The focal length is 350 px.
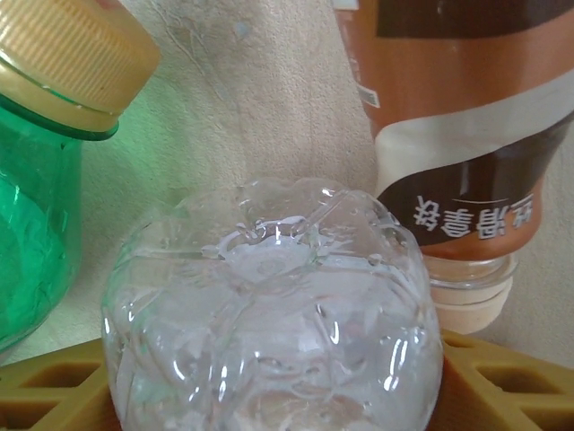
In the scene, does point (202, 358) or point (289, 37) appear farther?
point (289, 37)

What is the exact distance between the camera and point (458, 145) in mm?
62

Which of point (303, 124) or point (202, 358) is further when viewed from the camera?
point (303, 124)

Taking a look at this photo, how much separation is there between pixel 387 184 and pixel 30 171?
69mm

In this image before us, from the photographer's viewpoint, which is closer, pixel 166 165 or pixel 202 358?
pixel 202 358

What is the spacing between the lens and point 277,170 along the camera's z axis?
103 millimetres

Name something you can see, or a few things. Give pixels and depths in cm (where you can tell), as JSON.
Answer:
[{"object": "clear bottle", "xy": [273, 324]}, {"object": "brown-labelled bottle", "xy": [449, 108], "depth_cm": 5.8}]

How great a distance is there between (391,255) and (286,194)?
0.094 ft

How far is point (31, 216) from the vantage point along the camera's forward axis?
6.6cm

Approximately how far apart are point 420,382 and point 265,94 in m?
0.076

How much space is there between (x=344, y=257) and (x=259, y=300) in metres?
0.019

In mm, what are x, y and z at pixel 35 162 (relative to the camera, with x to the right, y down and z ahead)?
(-45, -9, 63)

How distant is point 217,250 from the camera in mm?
73

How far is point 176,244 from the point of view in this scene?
76 millimetres

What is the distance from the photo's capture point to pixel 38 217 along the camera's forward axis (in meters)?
0.067

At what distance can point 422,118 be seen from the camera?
61 millimetres

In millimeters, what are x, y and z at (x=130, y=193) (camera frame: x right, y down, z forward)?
(-45, -6, 103)

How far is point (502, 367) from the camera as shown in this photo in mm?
71
